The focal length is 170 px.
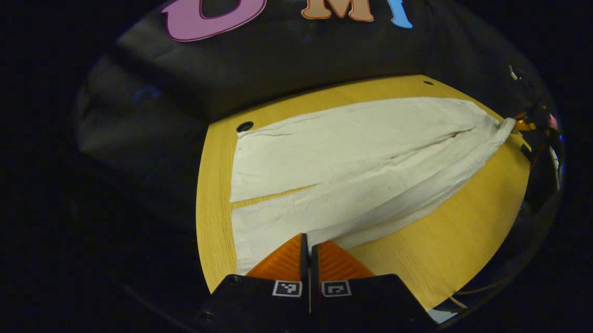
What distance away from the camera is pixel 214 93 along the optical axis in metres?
0.47

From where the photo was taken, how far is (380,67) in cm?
53.1

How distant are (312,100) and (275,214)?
41.6 cm

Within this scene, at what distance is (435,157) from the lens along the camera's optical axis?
22.5cm

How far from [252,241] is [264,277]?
136mm

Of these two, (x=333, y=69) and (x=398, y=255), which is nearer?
(x=398, y=255)

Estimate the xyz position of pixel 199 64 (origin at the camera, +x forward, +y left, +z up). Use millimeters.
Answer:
(355, 303, 346)

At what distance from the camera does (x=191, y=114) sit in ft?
1.57

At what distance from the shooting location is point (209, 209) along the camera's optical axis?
0.861ft

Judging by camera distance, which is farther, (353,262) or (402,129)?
(402,129)

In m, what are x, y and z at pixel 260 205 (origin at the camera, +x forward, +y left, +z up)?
(0.246, 0.055, -0.066)

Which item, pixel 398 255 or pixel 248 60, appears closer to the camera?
pixel 398 255

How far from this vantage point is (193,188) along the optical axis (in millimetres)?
606

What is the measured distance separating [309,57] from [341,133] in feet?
1.22

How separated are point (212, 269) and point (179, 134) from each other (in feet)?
1.70

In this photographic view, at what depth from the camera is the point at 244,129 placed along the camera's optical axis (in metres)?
0.43

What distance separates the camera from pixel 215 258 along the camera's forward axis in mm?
190

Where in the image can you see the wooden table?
[449,247]
